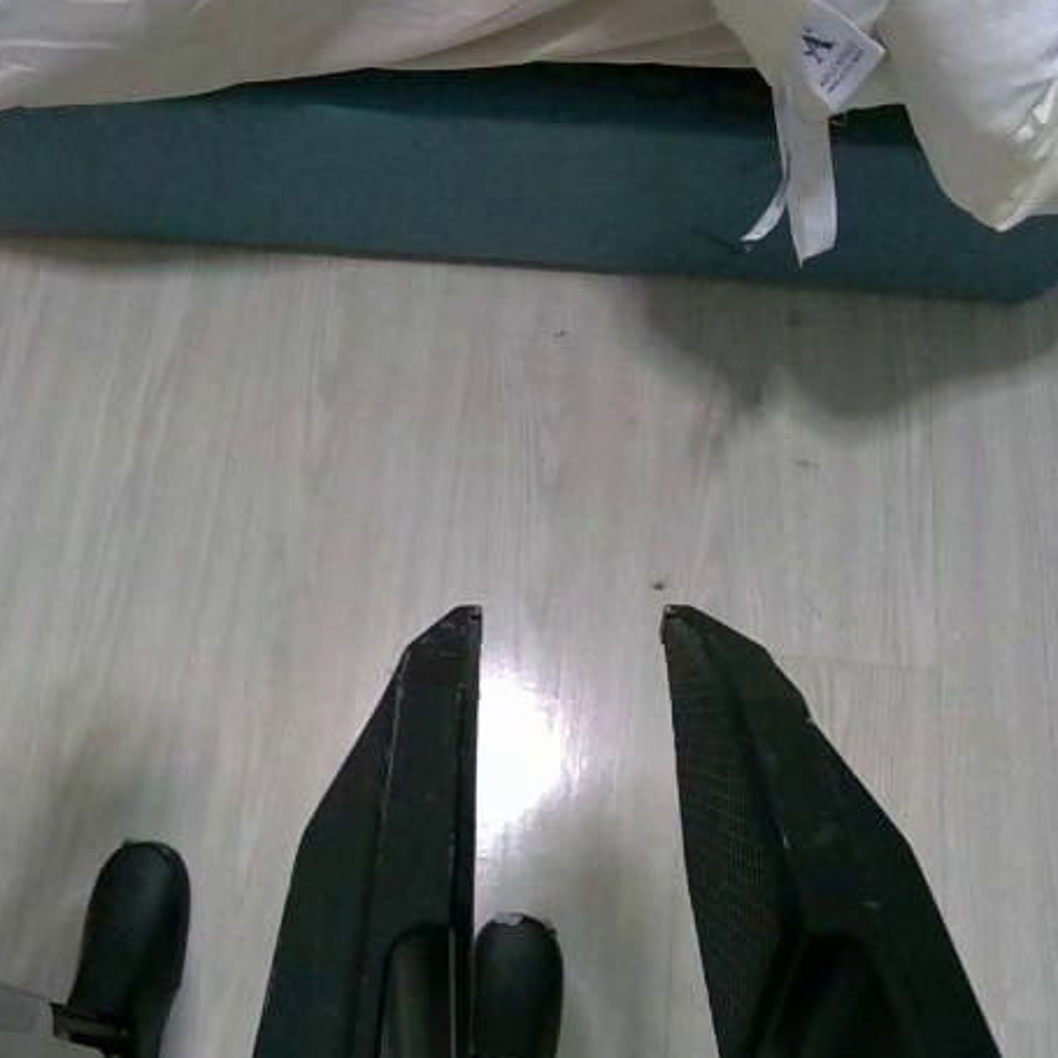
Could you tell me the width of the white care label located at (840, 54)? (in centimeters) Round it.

About 3 cm, judging by the image.

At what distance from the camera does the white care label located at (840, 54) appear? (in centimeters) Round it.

About 38 cm.

